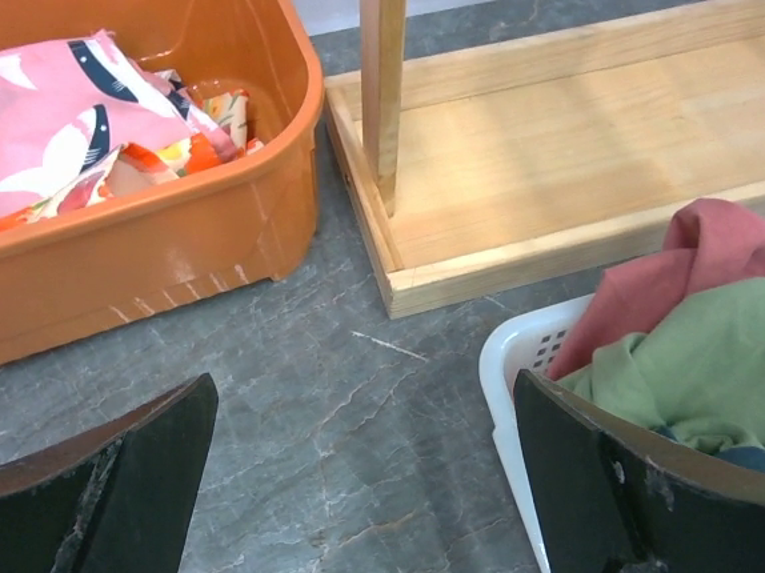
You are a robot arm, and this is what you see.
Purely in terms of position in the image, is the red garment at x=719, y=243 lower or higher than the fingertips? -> Higher
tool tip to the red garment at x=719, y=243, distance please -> About 240 millimeters
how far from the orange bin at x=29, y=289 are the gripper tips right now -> About 278 millimeters
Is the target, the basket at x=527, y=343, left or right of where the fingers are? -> Right
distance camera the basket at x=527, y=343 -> About 323 millimeters
